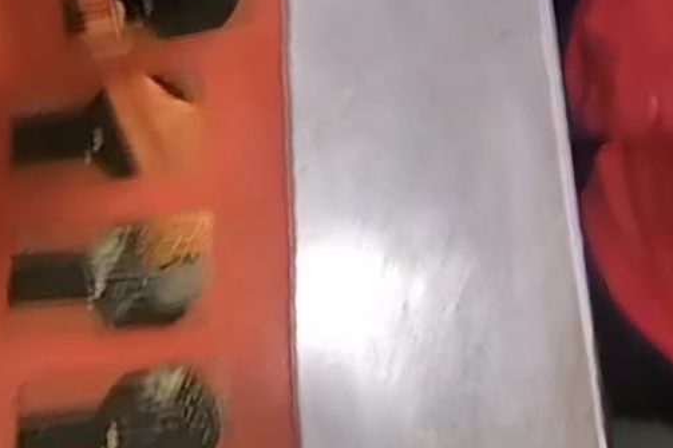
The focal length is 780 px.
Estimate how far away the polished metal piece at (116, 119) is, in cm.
35.1
